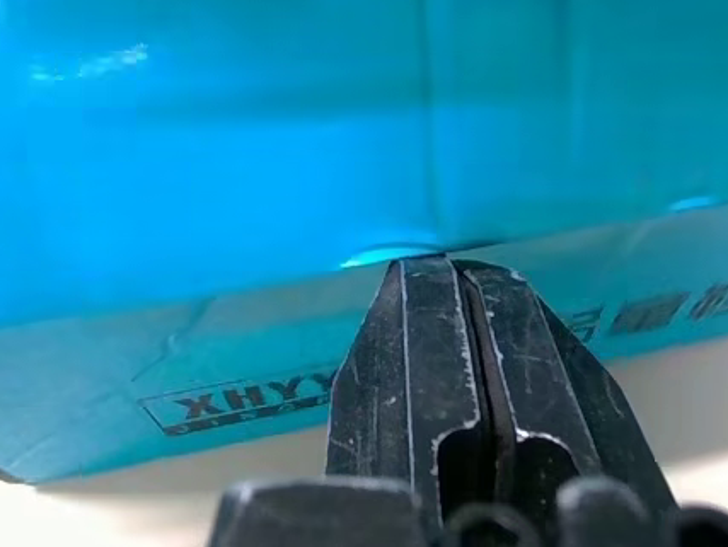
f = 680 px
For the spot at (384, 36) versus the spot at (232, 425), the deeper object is the spot at (232, 425).
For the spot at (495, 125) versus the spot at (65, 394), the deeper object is the spot at (65, 394).
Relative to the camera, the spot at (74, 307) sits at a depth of 9.3 cm.
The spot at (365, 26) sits 7.6 cm from the camera.
